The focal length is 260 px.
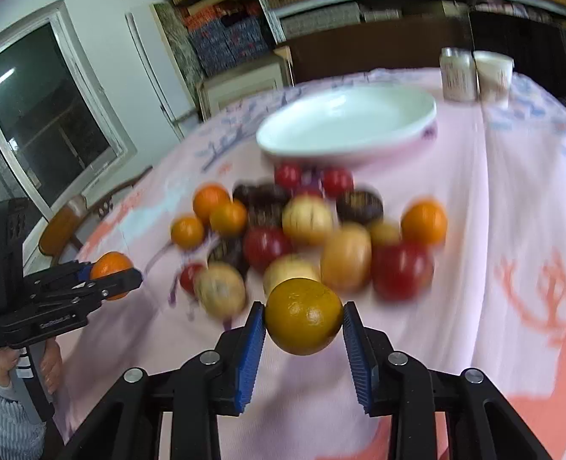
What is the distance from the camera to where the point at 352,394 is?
12.1 cm

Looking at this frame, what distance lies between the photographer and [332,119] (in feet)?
1.279

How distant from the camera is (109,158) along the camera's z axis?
1.199 metres

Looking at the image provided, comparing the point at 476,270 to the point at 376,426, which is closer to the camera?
the point at 376,426

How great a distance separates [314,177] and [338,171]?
0.042 metres

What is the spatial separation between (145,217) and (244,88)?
1.163 m

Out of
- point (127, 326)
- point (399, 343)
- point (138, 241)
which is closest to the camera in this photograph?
point (399, 343)

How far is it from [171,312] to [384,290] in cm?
18.7

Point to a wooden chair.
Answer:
[62, 225]

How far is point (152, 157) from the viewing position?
4.395 feet

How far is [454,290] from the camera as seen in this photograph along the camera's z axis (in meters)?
0.138

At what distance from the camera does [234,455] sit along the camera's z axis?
11.3 centimetres

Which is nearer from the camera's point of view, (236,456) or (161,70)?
(236,456)

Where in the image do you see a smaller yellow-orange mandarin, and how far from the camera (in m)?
(304, 317), 0.103 m

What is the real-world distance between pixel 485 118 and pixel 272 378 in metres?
0.404

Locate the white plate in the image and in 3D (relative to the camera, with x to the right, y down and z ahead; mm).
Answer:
(346, 124), at (91, -158, 358)

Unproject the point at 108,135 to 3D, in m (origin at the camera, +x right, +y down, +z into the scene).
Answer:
(-0.976, -0.530, 1.149)

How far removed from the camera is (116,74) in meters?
1.027

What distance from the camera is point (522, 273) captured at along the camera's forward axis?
120 mm

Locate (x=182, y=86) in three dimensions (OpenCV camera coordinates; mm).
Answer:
(-644, -901, 1383)
